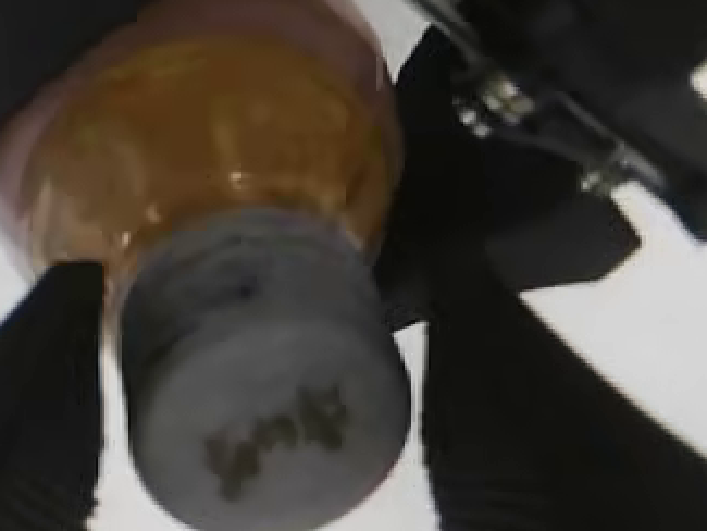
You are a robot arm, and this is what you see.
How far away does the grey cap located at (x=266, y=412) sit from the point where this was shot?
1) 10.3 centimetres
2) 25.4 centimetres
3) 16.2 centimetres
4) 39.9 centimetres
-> 1
